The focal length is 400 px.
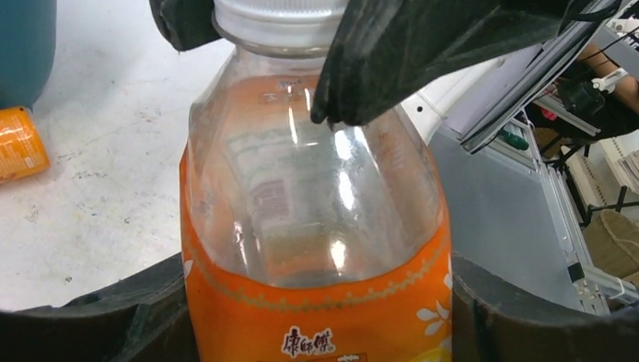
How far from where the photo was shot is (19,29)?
359 mm

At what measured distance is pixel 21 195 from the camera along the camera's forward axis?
405 millimetres

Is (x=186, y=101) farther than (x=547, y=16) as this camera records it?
Yes

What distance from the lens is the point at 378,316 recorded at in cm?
7.5

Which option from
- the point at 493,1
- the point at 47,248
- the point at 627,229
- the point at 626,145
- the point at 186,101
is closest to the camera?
the point at 493,1

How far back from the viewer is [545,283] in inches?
26.63

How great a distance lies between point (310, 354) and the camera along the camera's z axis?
0.075 meters

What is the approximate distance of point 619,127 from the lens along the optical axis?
1.261m

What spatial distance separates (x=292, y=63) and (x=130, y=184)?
43.9cm

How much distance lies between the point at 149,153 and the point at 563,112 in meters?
1.257

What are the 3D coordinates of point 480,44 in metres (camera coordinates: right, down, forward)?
(0.036, -0.031, 0.088)

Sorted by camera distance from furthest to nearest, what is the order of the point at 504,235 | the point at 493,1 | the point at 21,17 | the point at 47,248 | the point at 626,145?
1. the point at 626,145
2. the point at 504,235
3. the point at 47,248
4. the point at 21,17
5. the point at 493,1

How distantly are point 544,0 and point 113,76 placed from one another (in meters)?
0.558

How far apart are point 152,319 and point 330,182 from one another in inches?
1.61

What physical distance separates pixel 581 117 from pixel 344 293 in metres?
1.466

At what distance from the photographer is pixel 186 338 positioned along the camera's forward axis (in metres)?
0.088

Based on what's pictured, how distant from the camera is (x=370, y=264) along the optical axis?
0.075 m

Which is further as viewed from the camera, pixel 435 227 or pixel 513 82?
pixel 513 82

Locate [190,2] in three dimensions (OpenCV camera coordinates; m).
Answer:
(-0.024, -0.033, 0.075)

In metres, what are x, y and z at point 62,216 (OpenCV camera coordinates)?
(-0.257, 0.035, 0.410)

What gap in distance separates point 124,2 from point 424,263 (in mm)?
706

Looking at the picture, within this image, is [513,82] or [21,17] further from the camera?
[513,82]

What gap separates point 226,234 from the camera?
0.076 m
